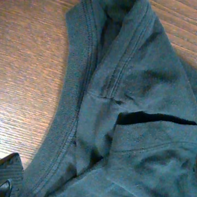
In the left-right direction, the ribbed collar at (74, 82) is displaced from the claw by 31 mm left.
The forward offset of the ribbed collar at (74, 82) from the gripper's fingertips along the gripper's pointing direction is 73 mm.
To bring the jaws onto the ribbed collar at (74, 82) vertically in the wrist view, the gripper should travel 17 mm up.
